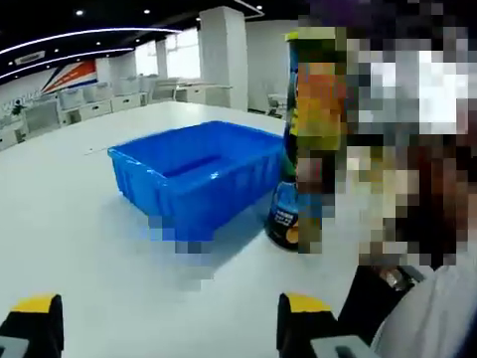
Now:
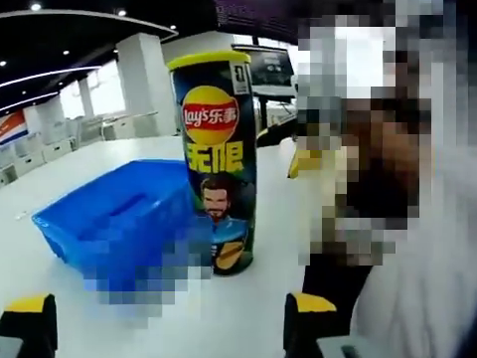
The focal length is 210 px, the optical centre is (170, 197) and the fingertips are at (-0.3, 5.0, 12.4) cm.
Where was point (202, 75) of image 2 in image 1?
[317, 51]
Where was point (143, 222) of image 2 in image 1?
[227, 177]
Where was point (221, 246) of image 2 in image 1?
[296, 217]
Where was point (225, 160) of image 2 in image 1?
[325, 133]
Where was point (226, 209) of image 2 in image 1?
[313, 181]
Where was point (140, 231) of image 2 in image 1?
[225, 183]
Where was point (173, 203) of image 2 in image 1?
[255, 168]
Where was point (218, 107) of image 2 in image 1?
[329, 83]
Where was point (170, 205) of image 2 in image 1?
[253, 169]
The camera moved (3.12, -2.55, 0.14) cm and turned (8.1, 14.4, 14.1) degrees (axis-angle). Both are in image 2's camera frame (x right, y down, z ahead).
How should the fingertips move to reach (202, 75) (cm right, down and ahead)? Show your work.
Same point in image 1: (317, 51)
Lens distortion: too large to triangulate
Depth ≈ 13.3 cm
Right of the camera ≈ 2.3 cm
Down from the camera ≈ -8.9 cm
From the fingertips = (right, down, depth) - fingertips = (2.3, -8.9, 13.3) - (-0.3, 5.0, 12.4) = (2.6, -13.9, 0.9) cm
Between the fingers? no
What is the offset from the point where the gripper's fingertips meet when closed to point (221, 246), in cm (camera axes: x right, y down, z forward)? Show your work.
Same point in image 1: (296, 217)
Lens distortion: too large to triangulate
Depth ≈ 19.9 cm
Right of the camera ≈ 5.0 cm
Down from the camera ≈ 4.8 cm
From the fingertips = (right, down, depth) - fingertips = (5.0, 4.8, 19.9) - (-0.3, 5.0, 12.4) = (5.3, -0.2, 7.5) cm
Between the fingers? no
